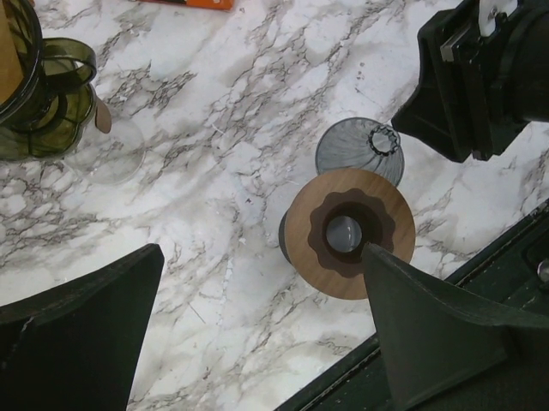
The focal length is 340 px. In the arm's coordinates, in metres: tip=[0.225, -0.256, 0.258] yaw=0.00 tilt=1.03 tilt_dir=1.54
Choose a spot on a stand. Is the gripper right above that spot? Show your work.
Stand: pixel (348, 234)
Going straight down, the gripper lands at: (259, 257)
Offset right in the picture ≈ 0.073 m
Offset up in the picture ≈ 0.019 m
Picture right, in the arm's axes = (cos(yaw), sin(yaw)) = (cos(0.00), sin(0.00)) = (1.000, 0.000)
Picture up, in the arm's axes = (-sin(yaw), cos(yaw)) = (0.000, 1.000)
Move = offset right · picture right + offset up · picture up = 0.073 · (1.000, 0.000) + 0.019 · (0.000, 1.000) = (0.073, 0.019) m
Goal = tip + move = (0.225, -0.256) + (0.073, 0.019) = (0.298, -0.237) m
Length of the move = √(0.073² + 0.019²) = 0.075 m
Lined up (within 0.02 m)? 0.075 ≥ 0.02, so no
